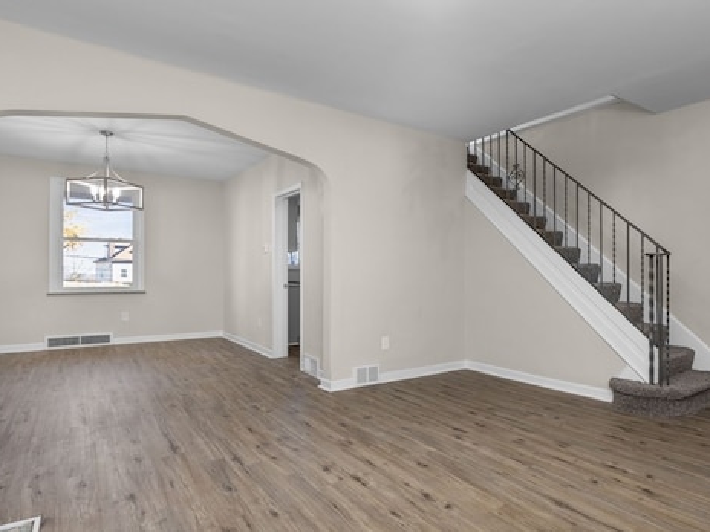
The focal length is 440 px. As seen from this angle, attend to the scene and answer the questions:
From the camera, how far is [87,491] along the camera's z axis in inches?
89.4

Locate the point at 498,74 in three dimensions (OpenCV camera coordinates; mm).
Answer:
(1119, -1487, 3344)

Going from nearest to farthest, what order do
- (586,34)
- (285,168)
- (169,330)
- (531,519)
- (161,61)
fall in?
(531,519) < (586,34) < (161,61) < (285,168) < (169,330)

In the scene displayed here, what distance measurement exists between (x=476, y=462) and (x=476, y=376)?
7.27ft

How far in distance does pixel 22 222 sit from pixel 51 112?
172 inches

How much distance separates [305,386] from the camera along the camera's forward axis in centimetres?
434

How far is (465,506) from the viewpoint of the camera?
198cm

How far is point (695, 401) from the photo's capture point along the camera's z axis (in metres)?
3.26

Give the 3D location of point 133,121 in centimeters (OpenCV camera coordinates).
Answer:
(-231, -152, 483)

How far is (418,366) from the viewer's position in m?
4.69

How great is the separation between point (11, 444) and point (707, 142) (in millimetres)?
5868

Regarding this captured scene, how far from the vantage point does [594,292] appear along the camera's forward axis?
3766mm

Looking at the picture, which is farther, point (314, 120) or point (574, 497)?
point (314, 120)

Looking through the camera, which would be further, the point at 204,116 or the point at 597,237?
the point at 597,237

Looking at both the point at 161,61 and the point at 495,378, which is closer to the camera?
the point at 161,61

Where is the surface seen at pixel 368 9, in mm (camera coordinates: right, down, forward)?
(85, -1497, 2591)

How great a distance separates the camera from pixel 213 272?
7.78m

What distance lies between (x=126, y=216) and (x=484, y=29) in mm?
6237

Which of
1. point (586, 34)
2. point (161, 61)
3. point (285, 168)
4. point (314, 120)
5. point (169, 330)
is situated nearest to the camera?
point (586, 34)

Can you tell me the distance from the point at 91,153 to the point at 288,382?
4.33m

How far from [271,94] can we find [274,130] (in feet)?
1.01

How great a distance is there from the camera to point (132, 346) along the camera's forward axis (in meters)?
6.83

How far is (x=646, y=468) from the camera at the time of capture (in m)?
2.30
